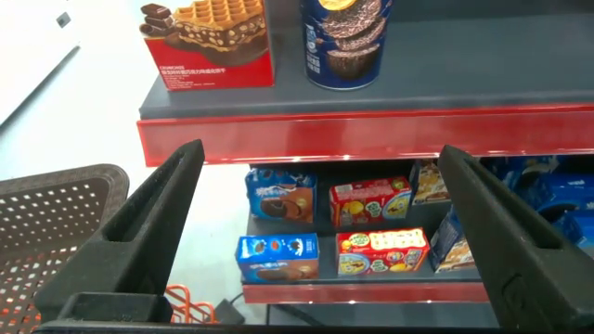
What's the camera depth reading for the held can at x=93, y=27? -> I can't find the held can in this picture.
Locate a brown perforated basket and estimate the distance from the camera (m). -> x=56, y=213, 0.277 metres
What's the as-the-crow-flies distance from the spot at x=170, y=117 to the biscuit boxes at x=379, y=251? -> The 3D distance between the spot at x=170, y=117 and the biscuit boxes at x=379, y=251 comes to 0.357 metres.
